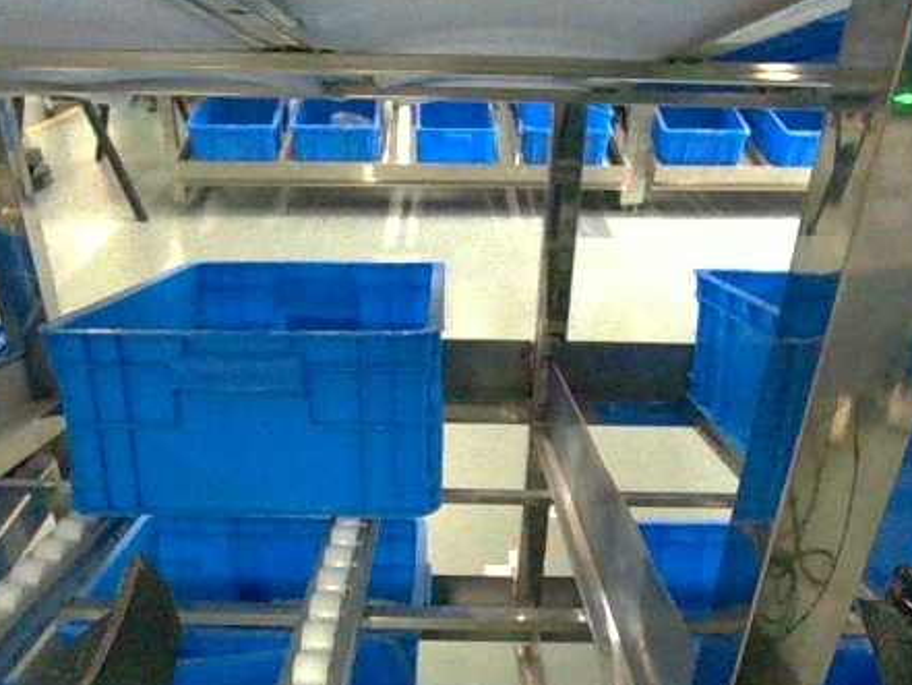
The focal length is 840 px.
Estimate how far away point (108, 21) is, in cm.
36.9
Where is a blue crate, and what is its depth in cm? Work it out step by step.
Position in the image: (234, 390)
Endpoints: (63, 390), (441, 390)
Span in pixels = 441 − 63 = 378 px
True span ≈ 30.5 cm
Depth = focal length × true span ÷ span in pixels = 840 × 30.5 ÷ 378 = 67.8 cm
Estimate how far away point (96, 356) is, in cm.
65.6
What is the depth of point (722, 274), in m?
1.048
